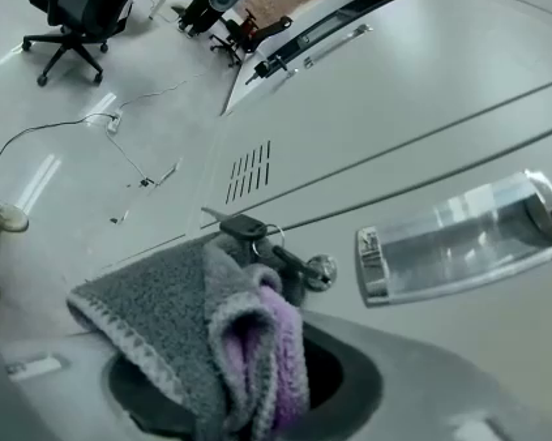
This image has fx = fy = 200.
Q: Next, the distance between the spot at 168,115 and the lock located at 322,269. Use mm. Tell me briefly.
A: They're about 1773 millimeters apart.
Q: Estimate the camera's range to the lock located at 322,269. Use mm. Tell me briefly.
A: Around 110 millimeters.
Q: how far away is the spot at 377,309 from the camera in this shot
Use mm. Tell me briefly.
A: The depth is 87 millimeters.
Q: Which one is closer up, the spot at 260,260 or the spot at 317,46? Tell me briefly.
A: the spot at 260,260
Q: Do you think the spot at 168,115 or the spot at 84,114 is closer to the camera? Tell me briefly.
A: The spot at 84,114, I think.
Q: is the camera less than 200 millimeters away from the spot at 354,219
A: yes
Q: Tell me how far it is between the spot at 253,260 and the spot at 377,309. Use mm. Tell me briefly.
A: Around 70 millimeters, point to point.
